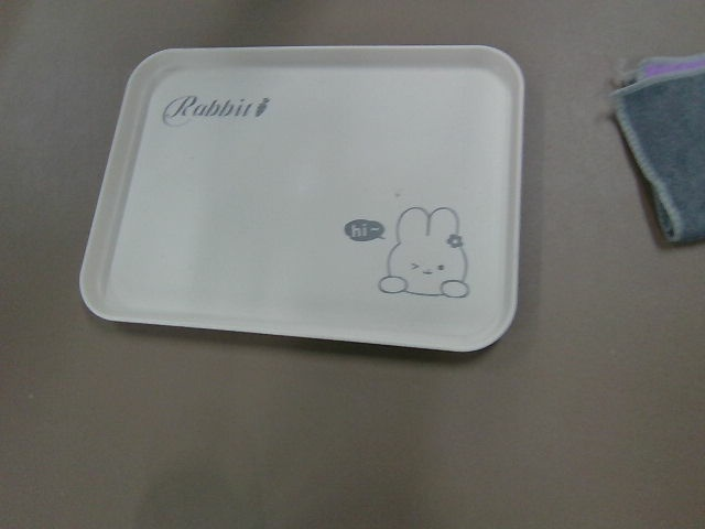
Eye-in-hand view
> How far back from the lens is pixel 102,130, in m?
0.416 metres.
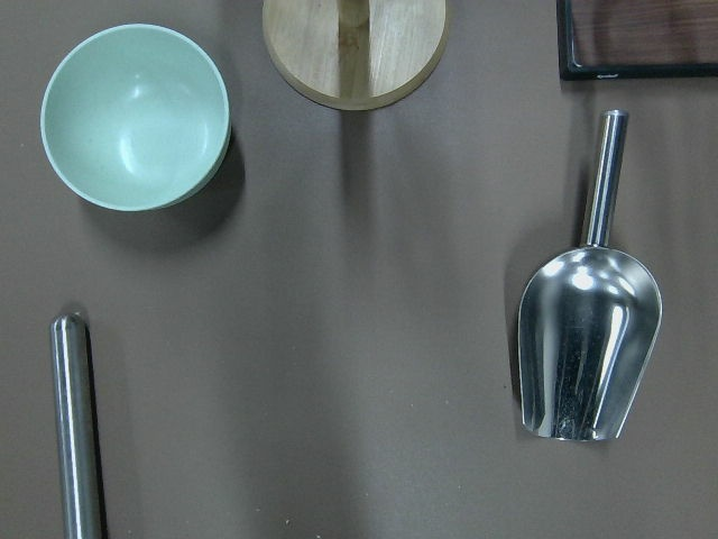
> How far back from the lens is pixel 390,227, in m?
0.406 metres.
